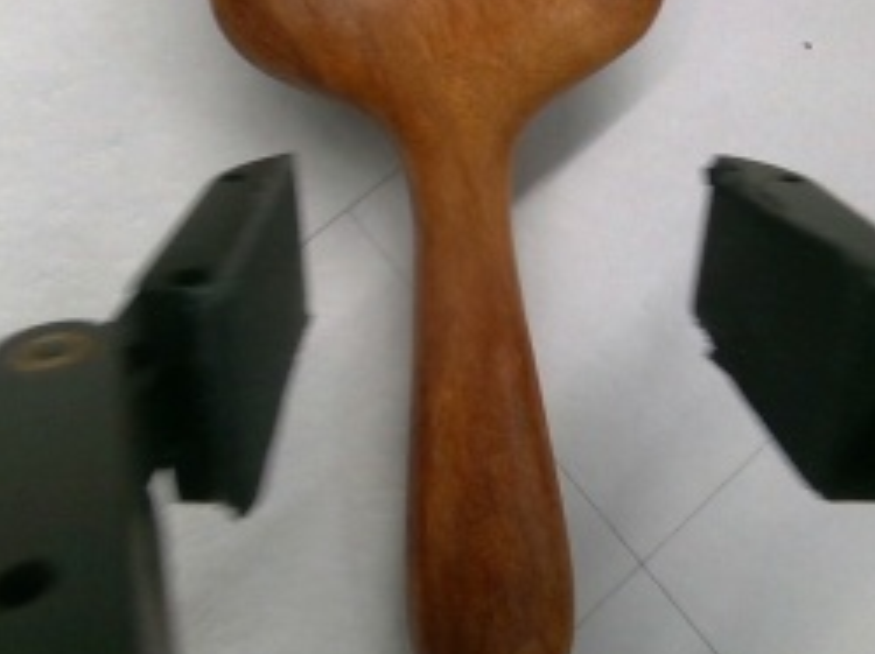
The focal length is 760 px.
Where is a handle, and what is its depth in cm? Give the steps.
Pixel: (488, 536)
Edge pixels: (416, 427), (545, 419)
Size in pixels = √((545 − 416)² + (427 − 419)²) = 129 px
Physical size ≈ 2.1 cm
Distance from the camera = focal length × physical size / size in pixels = 760 × 2.1 / 129 = 12.4 cm
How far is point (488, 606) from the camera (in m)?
0.113
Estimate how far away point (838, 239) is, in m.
0.083
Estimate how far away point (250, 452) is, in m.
0.085
